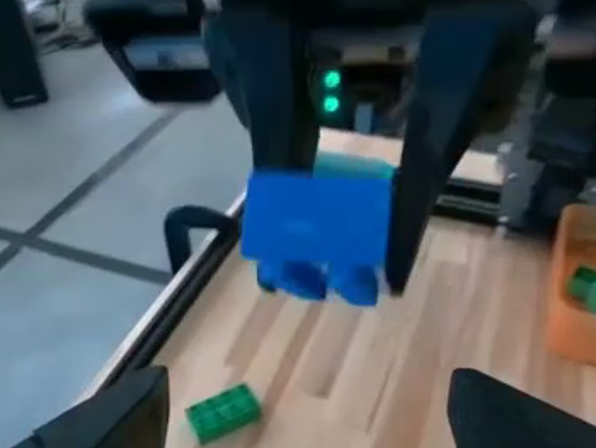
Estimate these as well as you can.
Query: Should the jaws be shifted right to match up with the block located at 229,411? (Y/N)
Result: N.
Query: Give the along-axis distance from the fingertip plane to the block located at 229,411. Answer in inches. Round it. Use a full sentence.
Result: The forward distance from the fingertips along the gripper's axis to the block located at 229,411 is 13 inches.
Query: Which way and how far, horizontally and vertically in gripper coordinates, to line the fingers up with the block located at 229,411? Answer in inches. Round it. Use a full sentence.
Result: The sideways and vertical offset from the gripper's axis to the block located at 229,411 is 2 inches to the left and 8 inches down.
